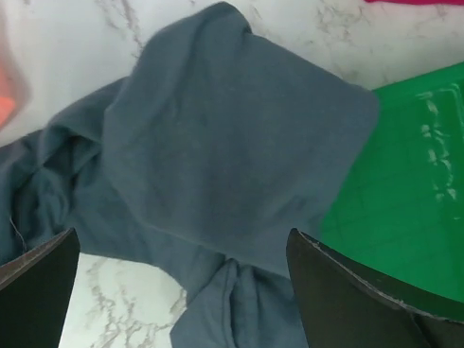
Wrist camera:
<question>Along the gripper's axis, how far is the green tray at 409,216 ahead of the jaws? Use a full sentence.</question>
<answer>Measured along the approach axis, the fingertips are short of the green tray at 409,216 by 11.0 cm.</answer>
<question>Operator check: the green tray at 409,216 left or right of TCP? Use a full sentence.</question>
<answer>The green tray at 409,216 lies to the gripper's right.</answer>
